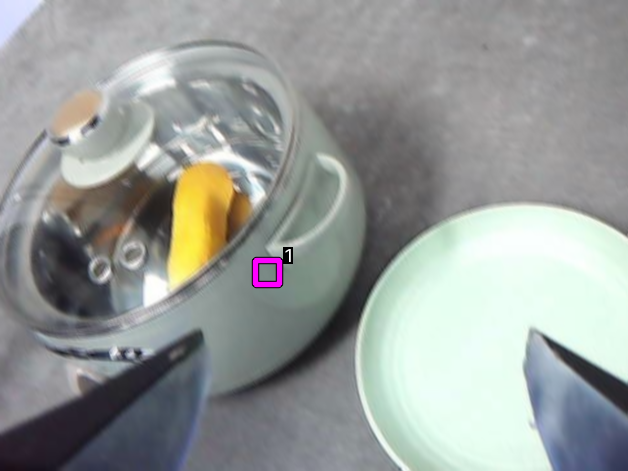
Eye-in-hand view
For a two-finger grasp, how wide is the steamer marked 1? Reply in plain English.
21.9 cm wide.
